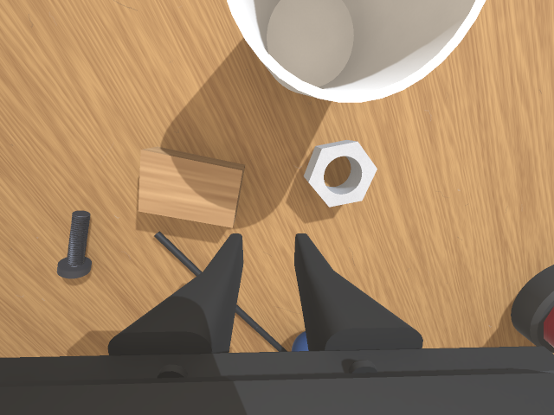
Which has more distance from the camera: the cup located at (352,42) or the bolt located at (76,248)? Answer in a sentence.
I'd go with the bolt.
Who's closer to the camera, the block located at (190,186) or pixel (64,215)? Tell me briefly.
The block located at (190,186), it seems.
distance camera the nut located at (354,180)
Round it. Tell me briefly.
Roughly 16 centimetres from the viewpoint.
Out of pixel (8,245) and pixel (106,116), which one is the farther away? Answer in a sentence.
Pixel (8,245) is further away.
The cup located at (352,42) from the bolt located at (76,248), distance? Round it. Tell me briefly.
Around 22 centimetres.
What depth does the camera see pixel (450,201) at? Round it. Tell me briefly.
Around 18 centimetres.
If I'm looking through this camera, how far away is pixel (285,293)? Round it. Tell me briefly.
20 centimetres.
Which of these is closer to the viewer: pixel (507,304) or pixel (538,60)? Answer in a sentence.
I'd say pixel (538,60).
